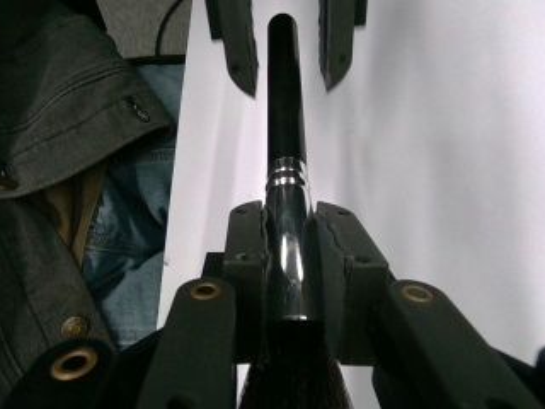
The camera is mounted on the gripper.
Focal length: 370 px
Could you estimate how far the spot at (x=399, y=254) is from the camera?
7.6 in
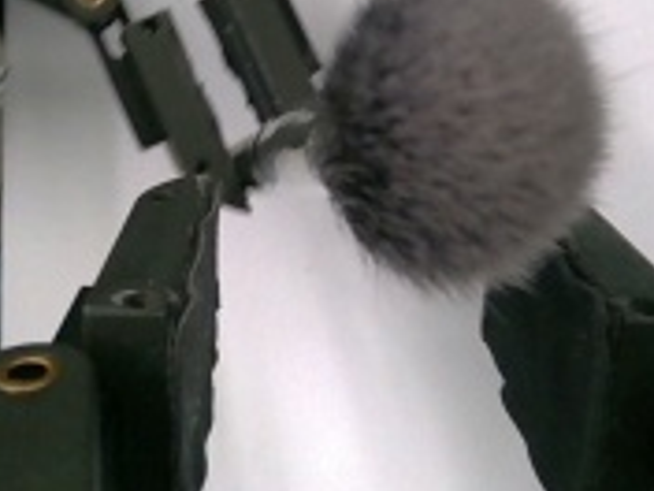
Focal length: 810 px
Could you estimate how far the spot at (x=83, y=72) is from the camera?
12.2 in
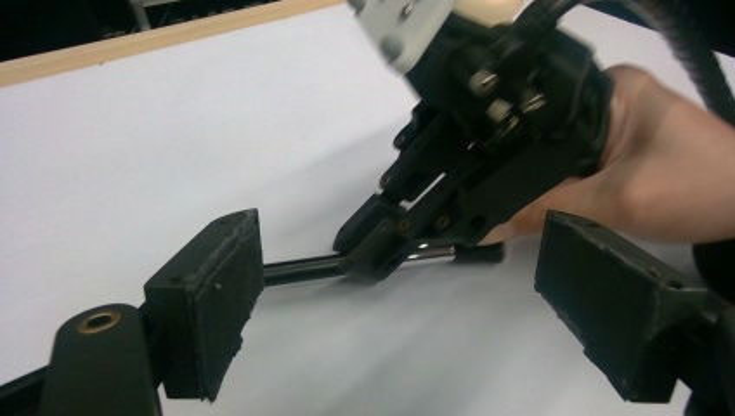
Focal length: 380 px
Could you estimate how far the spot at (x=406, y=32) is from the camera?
4.5 in
